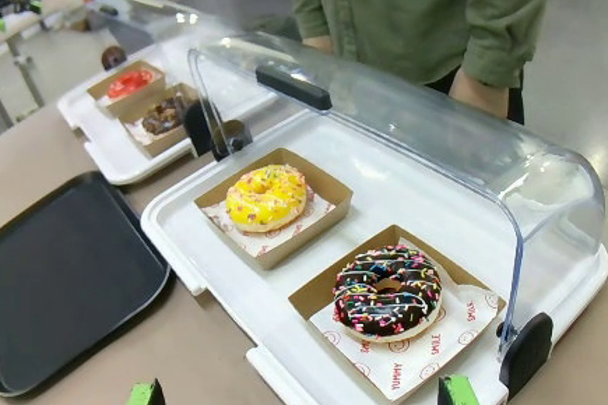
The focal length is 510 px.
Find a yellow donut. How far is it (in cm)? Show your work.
Location: (269, 196)
Endpoints: (229, 211), (305, 186)
Size in the image = √((305 - 229)² + (211 - 186)²) = 80 px
True size ≈ 8.5 cm
Depth = focal length × true size / size in the image = 510 × 8.5 / 80 = 54.2 cm
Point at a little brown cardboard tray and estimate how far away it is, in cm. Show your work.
Location: (281, 242)
Endpoints: (225, 238), (325, 171)
Size in the image = √((325 - 225)² + (238 - 171)²) = 120 px
True size ≈ 12.9 cm
Depth = focal length × true size / size in the image = 510 × 12.9 / 120 = 54.8 cm
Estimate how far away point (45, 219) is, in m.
0.659
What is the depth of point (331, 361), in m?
0.421
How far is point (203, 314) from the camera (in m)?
0.487
